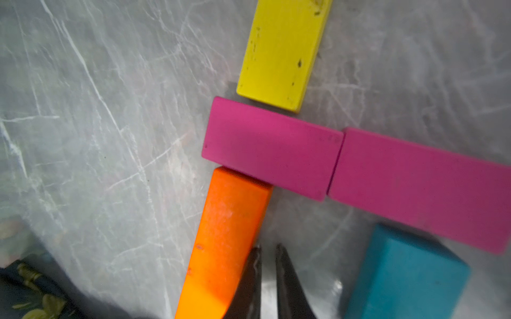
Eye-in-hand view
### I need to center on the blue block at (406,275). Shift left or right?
right

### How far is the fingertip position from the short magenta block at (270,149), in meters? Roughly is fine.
0.06

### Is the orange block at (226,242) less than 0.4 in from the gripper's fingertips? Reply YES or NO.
NO

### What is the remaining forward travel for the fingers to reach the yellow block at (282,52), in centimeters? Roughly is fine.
2

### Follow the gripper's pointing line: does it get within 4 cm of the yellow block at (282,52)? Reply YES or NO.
NO

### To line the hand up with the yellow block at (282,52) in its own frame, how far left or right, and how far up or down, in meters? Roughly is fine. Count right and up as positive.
[0.01, 0.09]

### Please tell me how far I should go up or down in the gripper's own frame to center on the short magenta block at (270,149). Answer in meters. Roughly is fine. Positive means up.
0.06

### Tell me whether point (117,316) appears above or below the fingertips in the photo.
below

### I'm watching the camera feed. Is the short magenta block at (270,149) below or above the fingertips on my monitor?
above

